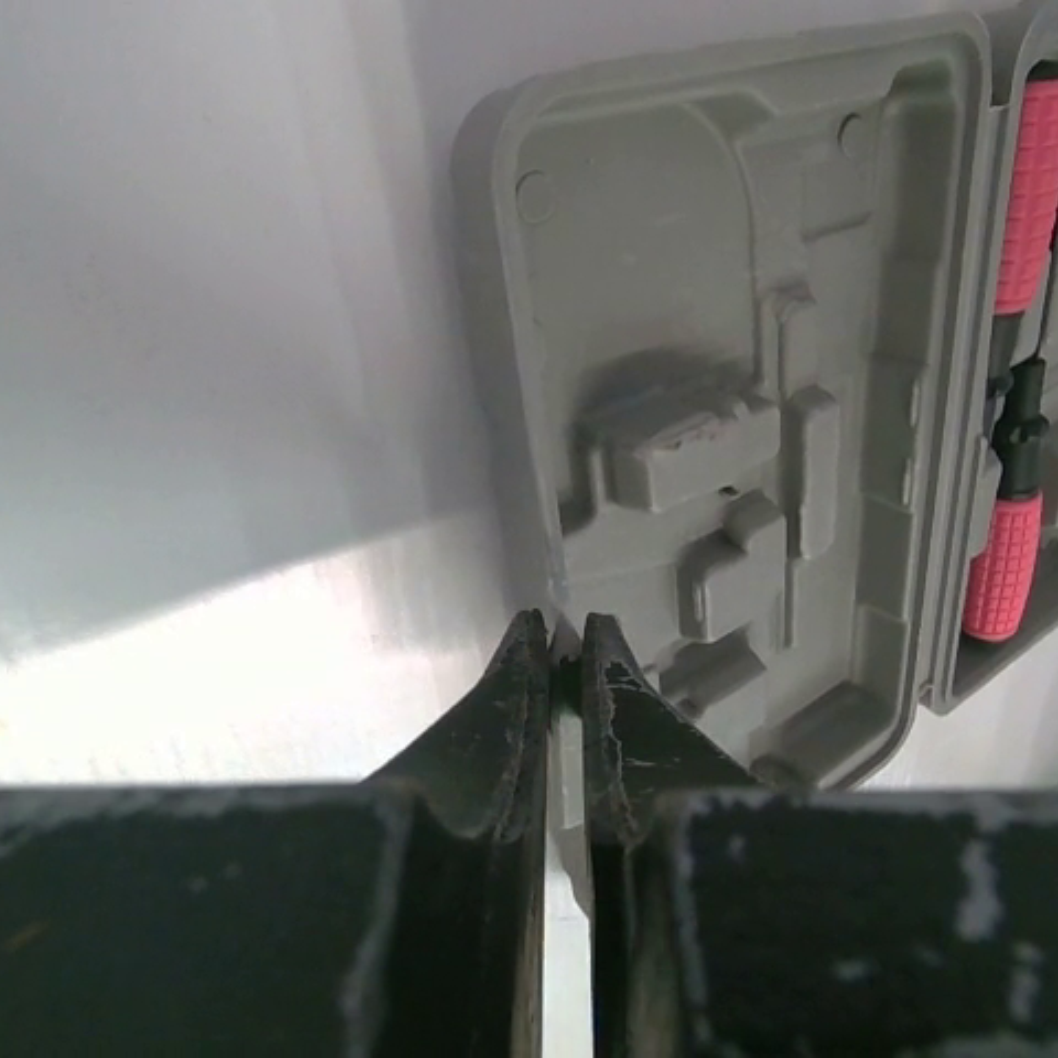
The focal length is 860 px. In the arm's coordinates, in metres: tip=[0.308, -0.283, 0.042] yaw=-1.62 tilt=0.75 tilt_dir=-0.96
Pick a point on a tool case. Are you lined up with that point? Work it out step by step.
Tool case: at (732, 247)
Where the gripper would land if lowered straight down: (476, 572)
Offset right in the image ≈ 0.056 m
Offset up in the image ≈ 0.059 m
Image right, in the arm's axes = (cos(yaw), sin(yaw)) = (cos(-1.62), sin(-1.62)) = (-0.049, -0.999)
Image up, in the arm's axes = (-sin(yaw), cos(yaw)) = (0.999, -0.049)
Move = offset right * image right + offset up * image up = 0.056 * (-0.049, -0.999) + 0.059 * (0.999, -0.049) = (0.056, -0.059) m
Goal = tip + move = (0.308, -0.283) + (0.056, -0.059) = (0.364, -0.342) m
Length of the move = sqrt(0.056^2 + (-0.059)^2) = 0.081 m
Lined up (within 0.02 m)? 0.081 >= 0.02, so no
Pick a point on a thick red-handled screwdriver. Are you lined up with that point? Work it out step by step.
Thick red-handled screwdriver: at (1001, 571)
Where the gripper would land if lowered straight down: (476, 572)
Offset right in the image ≈ 0.176 m
Offset up in the image ≈ -0.047 m
Image right, in the arm's axes = (cos(yaw), sin(yaw)) = (cos(-1.62), sin(-1.62)) = (-0.049, -0.999)
Image up, in the arm's axes = (-sin(yaw), cos(yaw)) = (0.999, -0.049)
Move = offset right * image right + offset up * image up = 0.176 * (-0.049, -0.999) + (-0.047) * (0.999, -0.049) = (-0.056, -0.174) m
Goal = tip + move = (0.308, -0.283) + (-0.056, -0.174) = (0.252, -0.457) m
Length of the move = sqrt((-0.056)^2 + (-0.174)^2) = 0.183 m
Lined up (within 0.02 m)? 0.183 >= 0.02, so no
